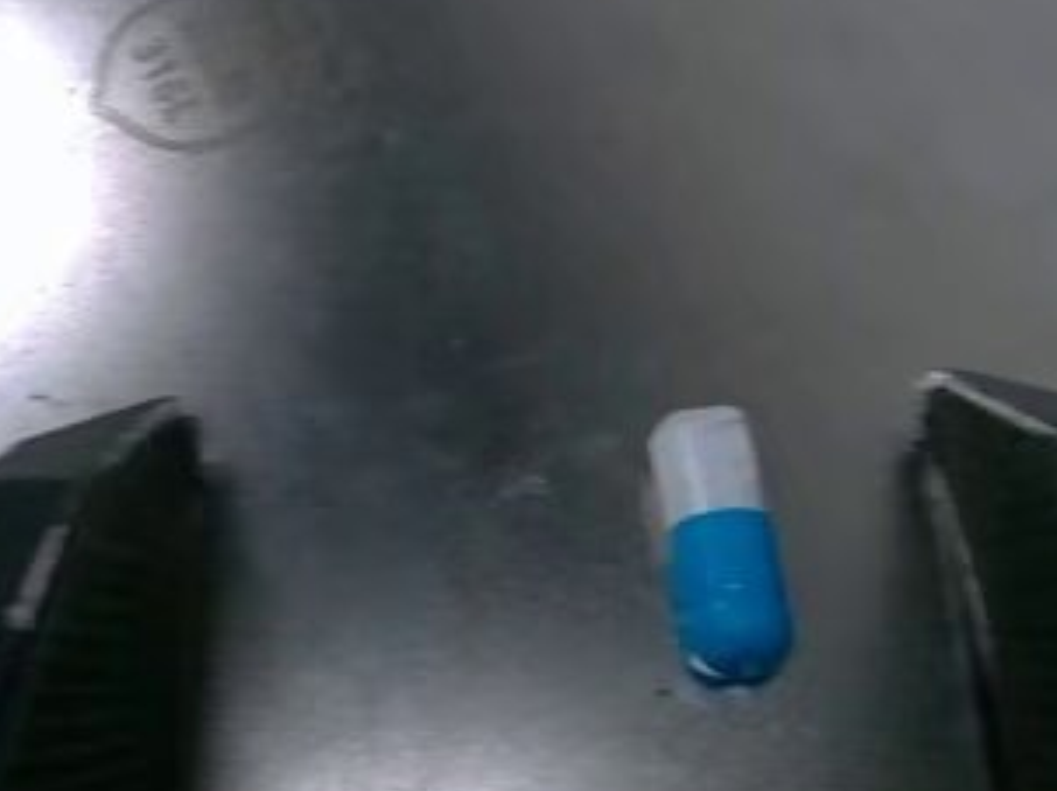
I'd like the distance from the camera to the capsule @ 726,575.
9.4cm.
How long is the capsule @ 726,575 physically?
2.0cm.
